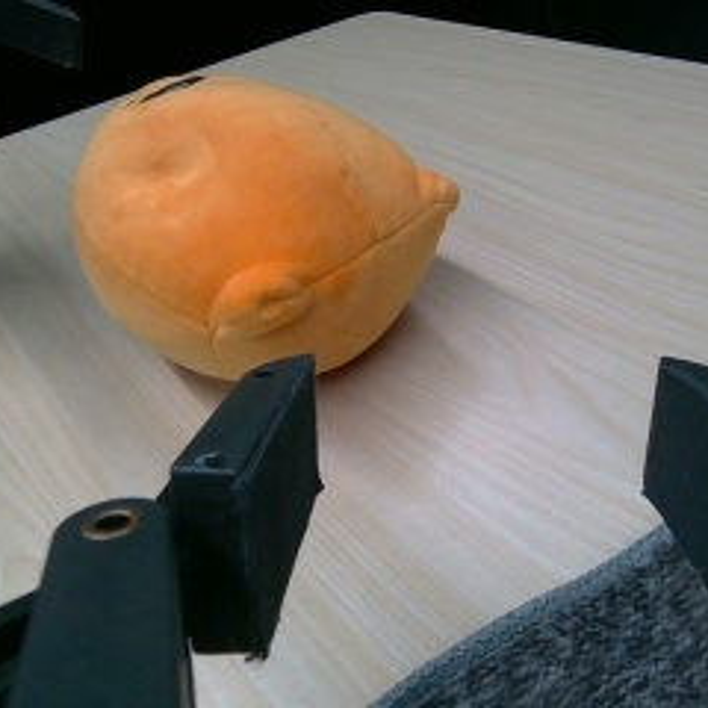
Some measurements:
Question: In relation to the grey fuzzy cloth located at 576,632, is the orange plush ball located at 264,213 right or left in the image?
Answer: Left.

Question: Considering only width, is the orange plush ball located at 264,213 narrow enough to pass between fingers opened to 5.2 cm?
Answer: No.

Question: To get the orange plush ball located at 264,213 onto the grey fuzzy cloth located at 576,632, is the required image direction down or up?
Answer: Down.

